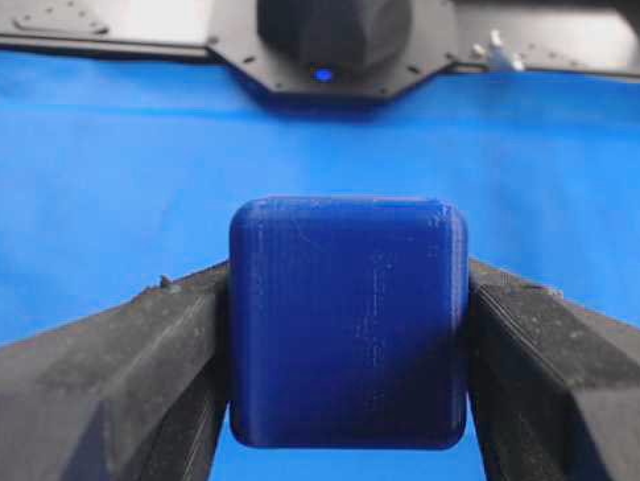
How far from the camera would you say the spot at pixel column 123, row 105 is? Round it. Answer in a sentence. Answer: It's roughly 63cm from the lens.
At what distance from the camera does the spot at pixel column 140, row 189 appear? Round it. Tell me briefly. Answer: Looks like 57cm.
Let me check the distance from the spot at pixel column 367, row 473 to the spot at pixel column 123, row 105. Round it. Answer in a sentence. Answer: My estimate is 34cm.
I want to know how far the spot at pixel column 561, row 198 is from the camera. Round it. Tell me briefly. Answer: Roughly 59cm.
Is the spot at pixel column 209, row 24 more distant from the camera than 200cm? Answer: Nope.
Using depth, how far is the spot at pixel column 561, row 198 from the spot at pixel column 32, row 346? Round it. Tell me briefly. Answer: Looks like 52cm.
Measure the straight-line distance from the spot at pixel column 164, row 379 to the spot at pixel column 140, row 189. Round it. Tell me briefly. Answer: Around 48cm.
